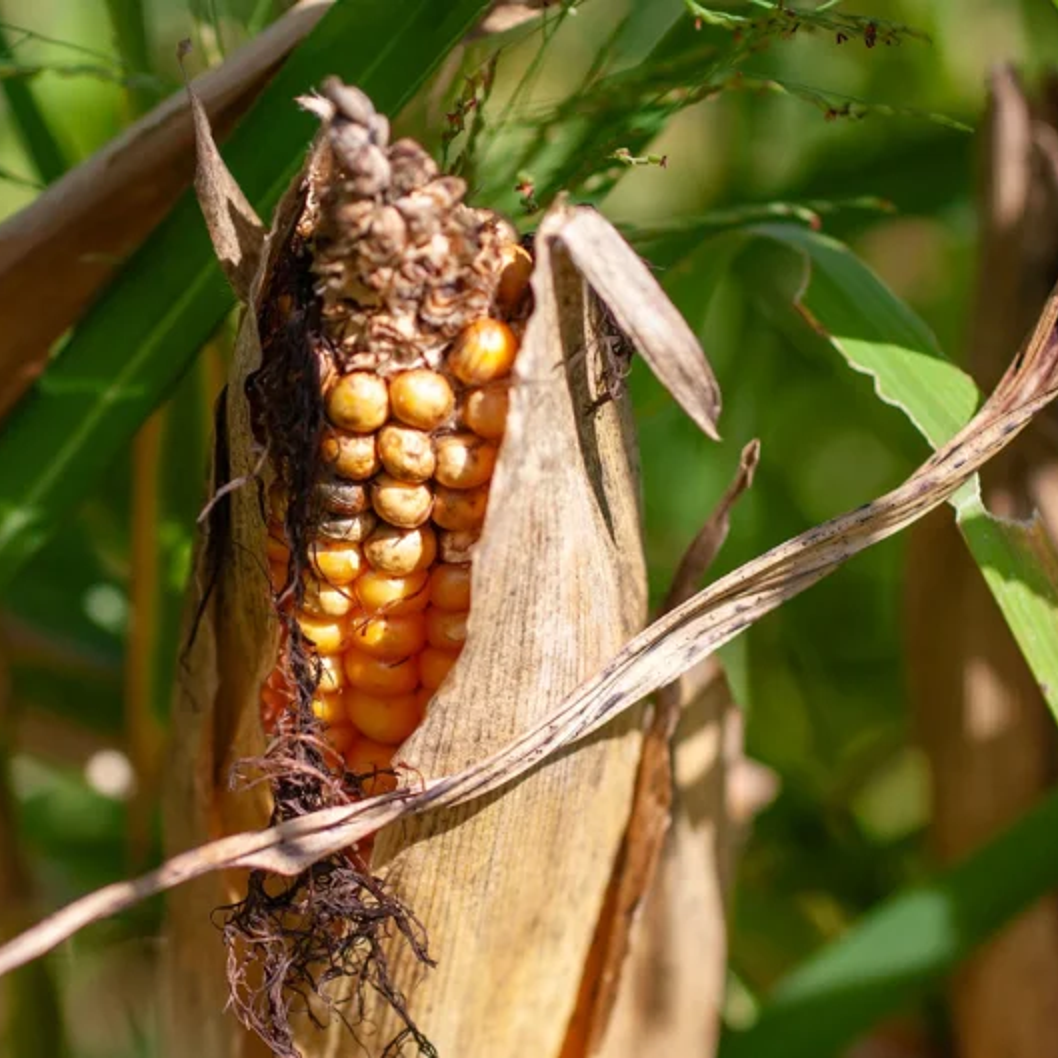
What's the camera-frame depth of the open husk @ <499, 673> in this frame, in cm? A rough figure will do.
Its depth is about 29 centimeters.

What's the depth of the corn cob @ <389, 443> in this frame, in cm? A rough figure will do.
Its depth is about 28 centimeters.

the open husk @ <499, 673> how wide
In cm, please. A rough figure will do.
About 6 centimeters across.

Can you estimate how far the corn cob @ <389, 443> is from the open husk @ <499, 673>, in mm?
Around 35 millimeters.

